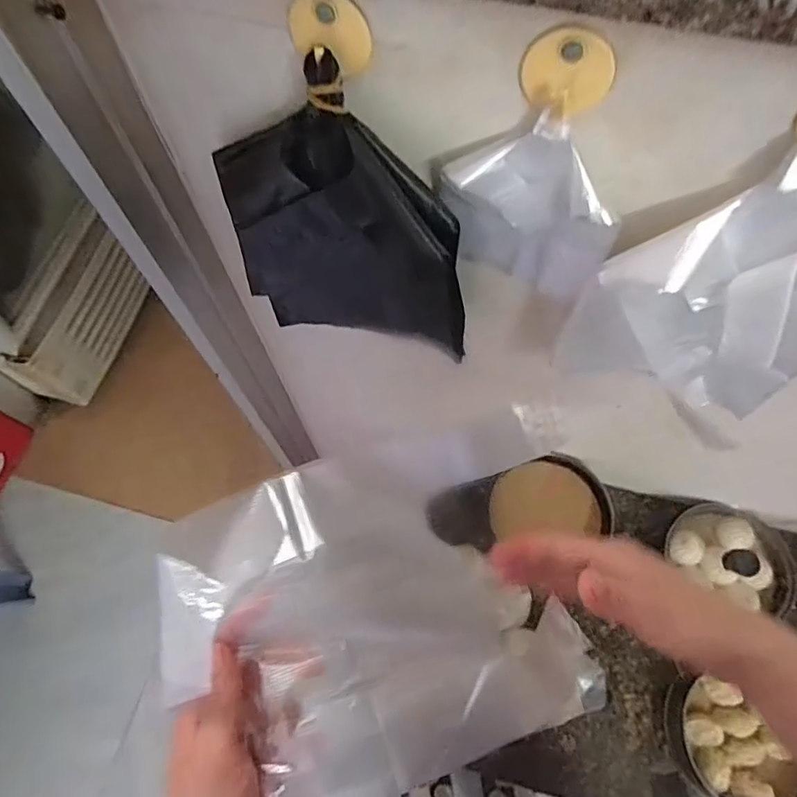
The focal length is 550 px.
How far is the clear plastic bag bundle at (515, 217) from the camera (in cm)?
39.4
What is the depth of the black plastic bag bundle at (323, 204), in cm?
43.5
